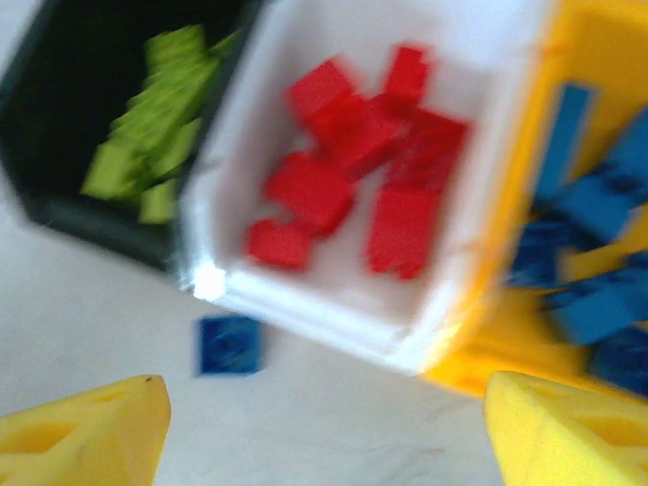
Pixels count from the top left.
Using the gripper's own axes, the move from the fingertips to the black bin at x=61, y=122 is 15 cm left, 4 cm up and 17 cm forward.
Along its own axes, the gripper should go toward the lime-green bricks at x=152, y=132 by 10 cm left and 3 cm up.
The forward distance from the fingertips along the gripper's pointing direction to the blue bricks at x=597, y=294 is 8 cm.
The separation between the fingertips and the white bin at x=334, y=316 measures 10 cm.
Measured at the fingertips, my distance to the red bricks at x=320, y=190 is 13 cm.
Ignoring sideways offset, the lime-green bricks at x=152, y=132 are ahead of the fingertips along the gripper's axis by 16 cm.
